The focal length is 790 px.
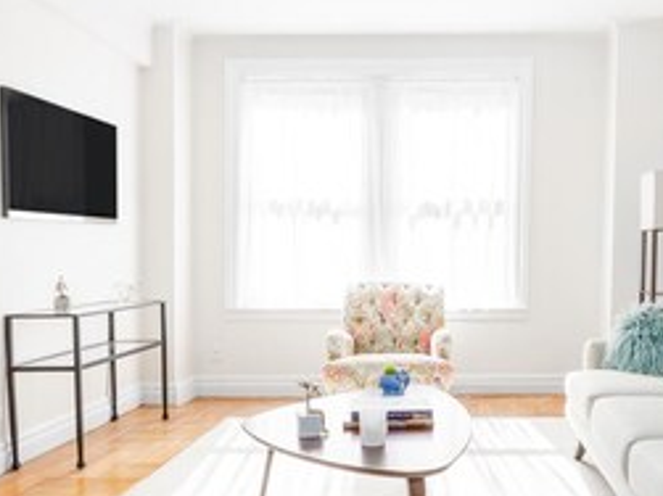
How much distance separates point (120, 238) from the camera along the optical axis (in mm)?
5204

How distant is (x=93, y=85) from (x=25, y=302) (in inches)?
55.6

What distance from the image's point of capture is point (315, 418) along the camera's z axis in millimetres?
2694

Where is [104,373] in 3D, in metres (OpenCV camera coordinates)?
(-1.34, 0.77, 5.00)

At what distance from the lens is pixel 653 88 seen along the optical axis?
508 centimetres

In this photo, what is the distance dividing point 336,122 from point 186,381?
6.94 ft

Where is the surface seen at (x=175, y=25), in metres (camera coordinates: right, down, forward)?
(-1.00, -1.49, 5.56)

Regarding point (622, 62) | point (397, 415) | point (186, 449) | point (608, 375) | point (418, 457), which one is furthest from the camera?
point (622, 62)

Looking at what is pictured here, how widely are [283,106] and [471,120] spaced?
53.2 inches

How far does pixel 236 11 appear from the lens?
5257 millimetres

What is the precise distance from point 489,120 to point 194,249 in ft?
7.63

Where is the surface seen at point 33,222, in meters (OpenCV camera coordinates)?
(-1.47, -0.12, 4.26)

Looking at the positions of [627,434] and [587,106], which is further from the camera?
[587,106]

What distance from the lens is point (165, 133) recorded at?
18.1ft

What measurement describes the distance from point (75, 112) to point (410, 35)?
7.60ft

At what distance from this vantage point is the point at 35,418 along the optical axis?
427 cm

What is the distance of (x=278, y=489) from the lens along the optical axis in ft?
11.3

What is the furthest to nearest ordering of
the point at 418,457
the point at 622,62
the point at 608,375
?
the point at 622,62, the point at 608,375, the point at 418,457

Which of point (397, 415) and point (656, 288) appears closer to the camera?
point (397, 415)

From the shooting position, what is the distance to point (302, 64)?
574 cm

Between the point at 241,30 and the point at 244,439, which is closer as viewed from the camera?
the point at 244,439

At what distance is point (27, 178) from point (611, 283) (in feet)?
11.6

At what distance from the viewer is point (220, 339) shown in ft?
19.2
